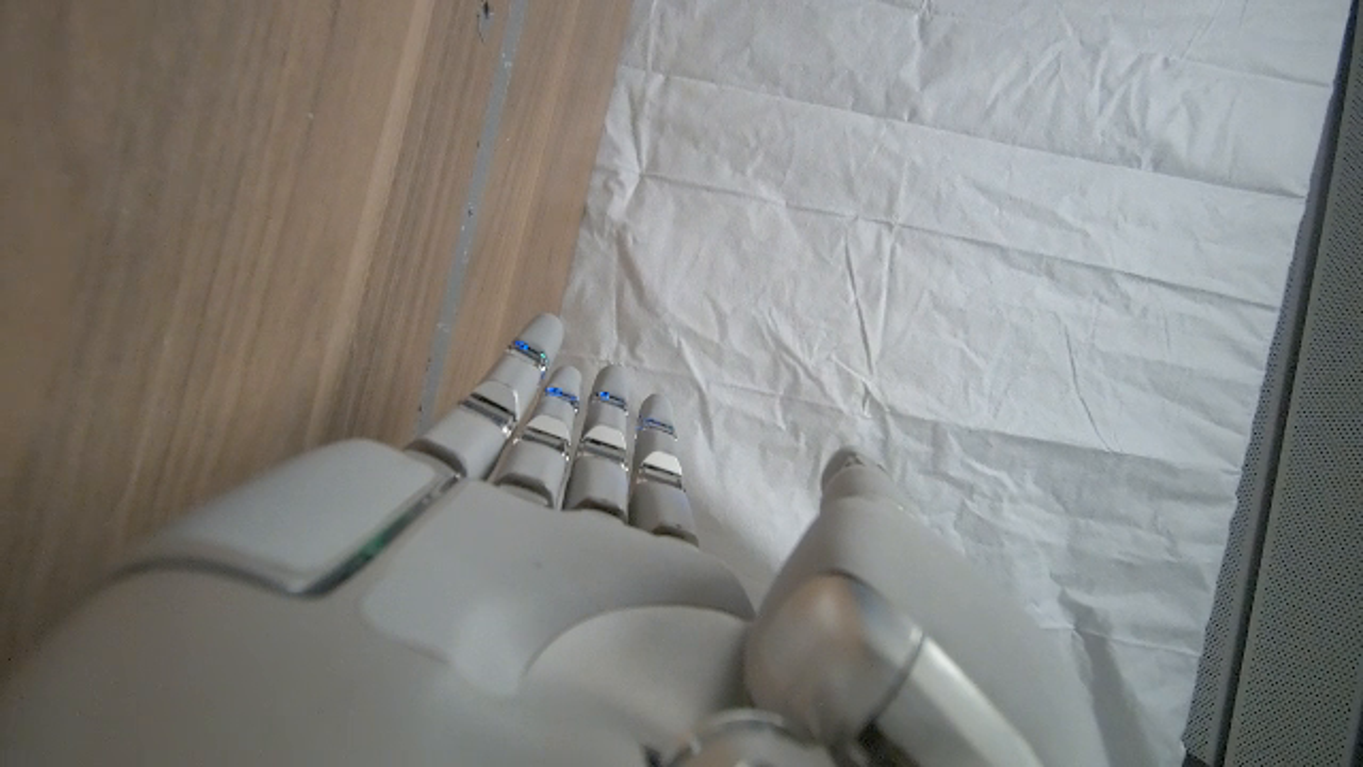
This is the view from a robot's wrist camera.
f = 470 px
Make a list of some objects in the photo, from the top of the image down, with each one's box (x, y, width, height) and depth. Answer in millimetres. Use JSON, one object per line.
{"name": "white wrinkled cloth", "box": [564, 0, 784, 765], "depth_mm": 549}
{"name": "wooden panel", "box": [439, 0, 191, 411], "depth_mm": 368}

